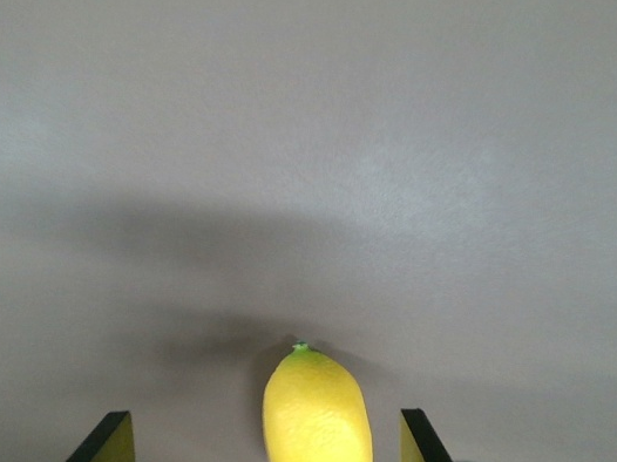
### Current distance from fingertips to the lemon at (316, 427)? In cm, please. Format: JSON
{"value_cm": 8.2}

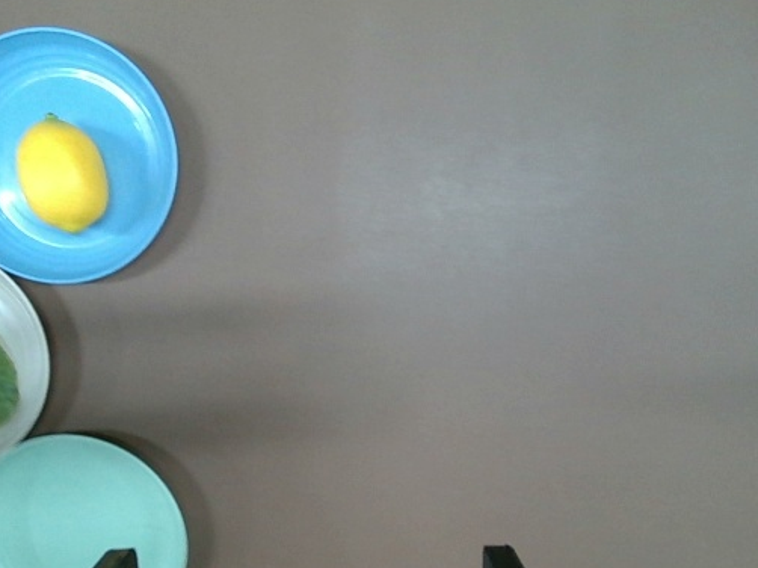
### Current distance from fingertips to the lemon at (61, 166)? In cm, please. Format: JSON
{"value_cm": 38.6}

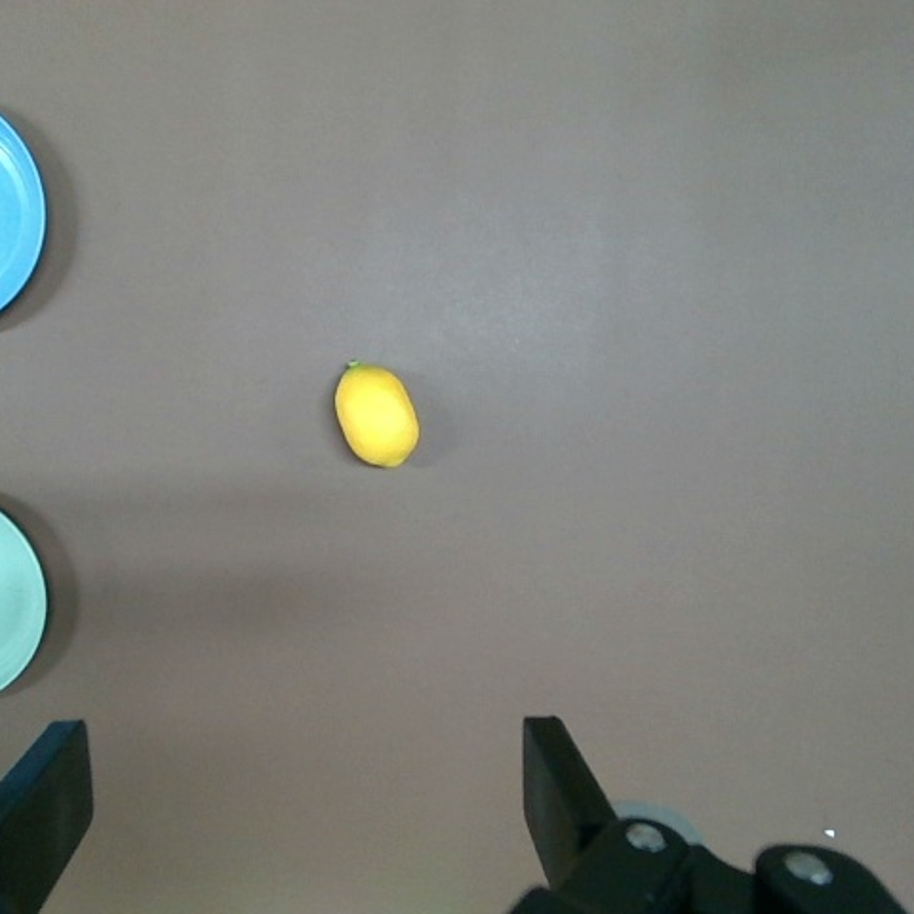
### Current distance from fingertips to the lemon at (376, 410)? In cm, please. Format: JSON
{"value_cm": 42.6}

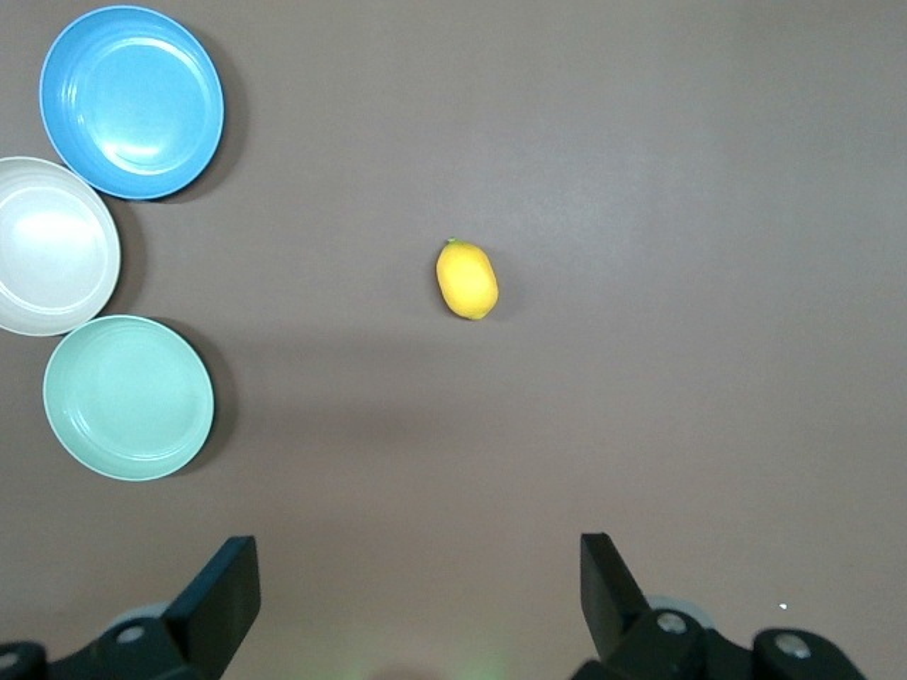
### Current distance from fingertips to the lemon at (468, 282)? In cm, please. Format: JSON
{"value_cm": 42.6}

